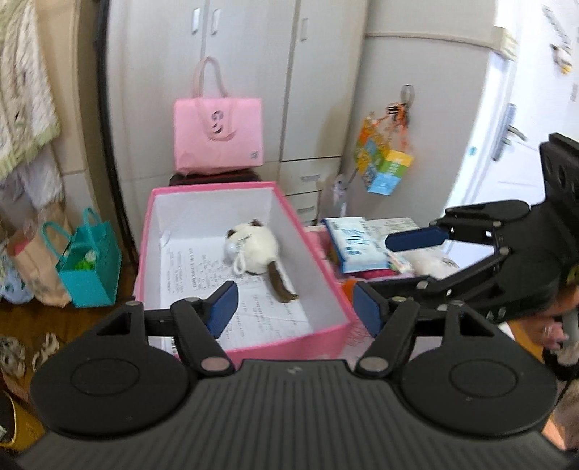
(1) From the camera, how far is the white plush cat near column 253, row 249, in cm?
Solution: 38.3 cm.
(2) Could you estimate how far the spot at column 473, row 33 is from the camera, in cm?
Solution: 53.3 cm.
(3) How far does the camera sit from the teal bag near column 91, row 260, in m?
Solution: 0.781 m.
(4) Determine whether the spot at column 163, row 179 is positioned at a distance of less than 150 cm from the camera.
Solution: Yes.
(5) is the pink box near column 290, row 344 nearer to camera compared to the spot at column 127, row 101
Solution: Yes.
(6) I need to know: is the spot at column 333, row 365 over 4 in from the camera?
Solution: No.
